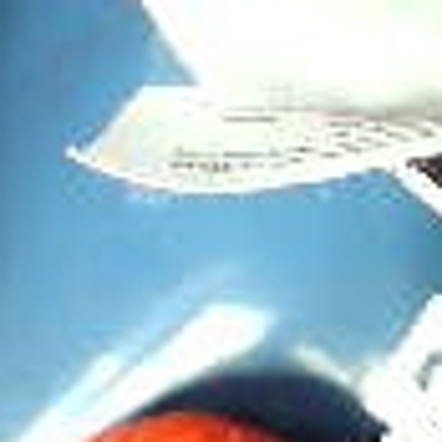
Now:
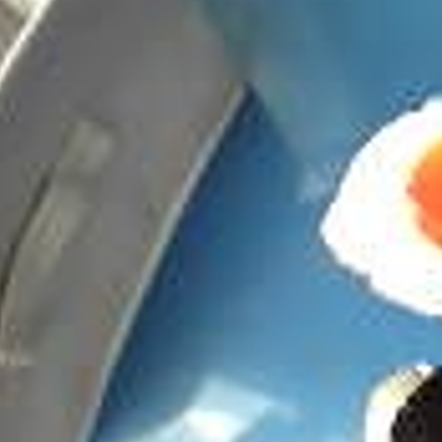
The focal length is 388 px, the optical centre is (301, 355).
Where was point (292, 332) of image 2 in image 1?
[42, 54]
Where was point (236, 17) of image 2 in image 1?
out of view
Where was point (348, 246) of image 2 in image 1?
out of view
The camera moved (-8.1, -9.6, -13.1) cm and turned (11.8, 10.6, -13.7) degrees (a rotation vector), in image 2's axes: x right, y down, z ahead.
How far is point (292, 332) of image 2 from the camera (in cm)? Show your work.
Same point in image 1: (42, 54)
Lens distortion: too large to triangulate
Estimated depth ~ 23.7 cm
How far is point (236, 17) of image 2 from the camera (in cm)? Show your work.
Same point in image 1: out of view, so can't triangulate
Estimated depth ~ 23.8 cm
